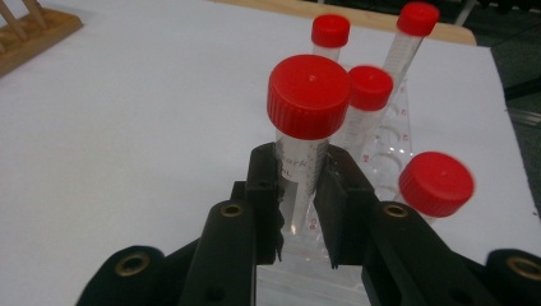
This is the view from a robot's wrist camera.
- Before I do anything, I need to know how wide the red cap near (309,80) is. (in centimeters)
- 2 centimeters
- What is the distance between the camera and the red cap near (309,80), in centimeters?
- 7 centimeters
